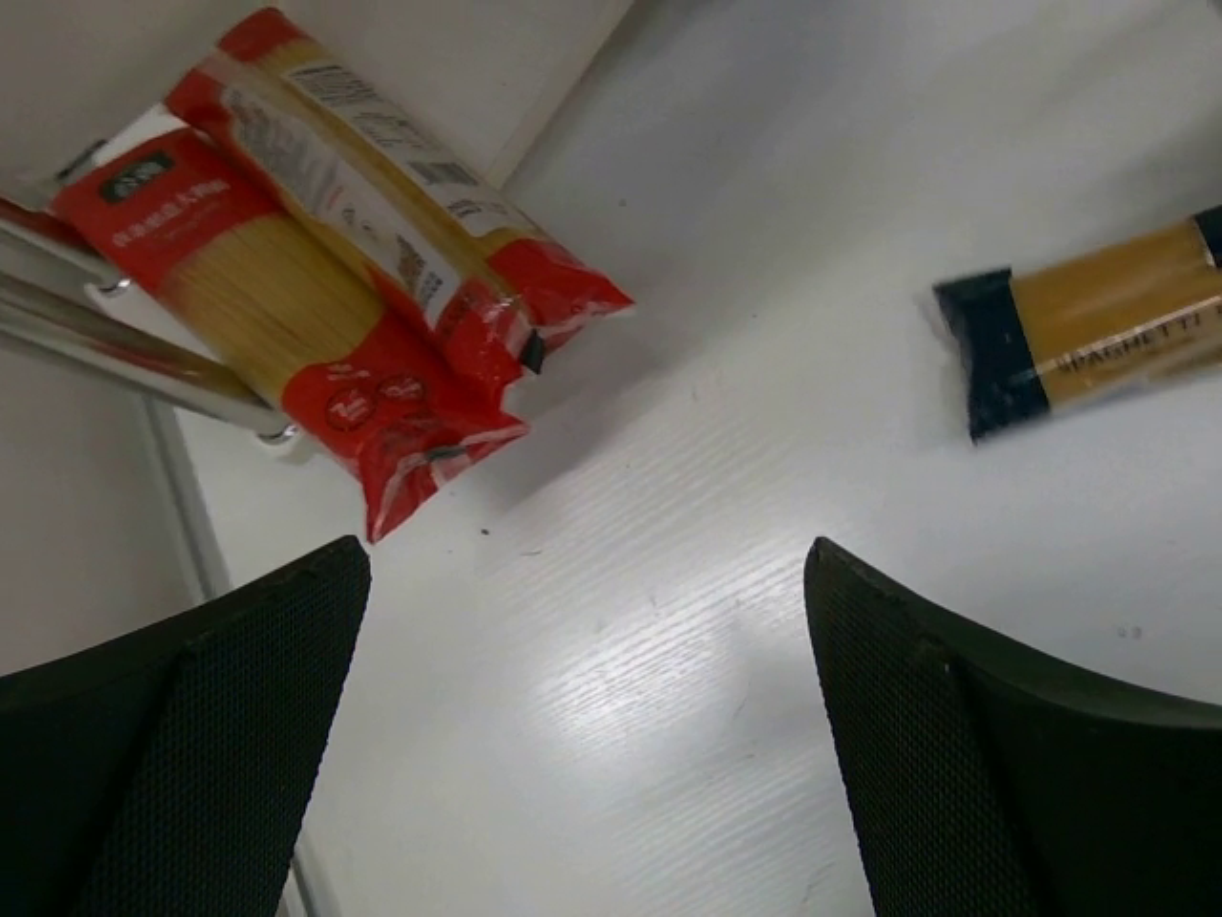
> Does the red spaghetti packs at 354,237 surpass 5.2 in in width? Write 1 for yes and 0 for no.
0
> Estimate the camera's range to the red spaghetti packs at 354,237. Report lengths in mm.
around 340 mm
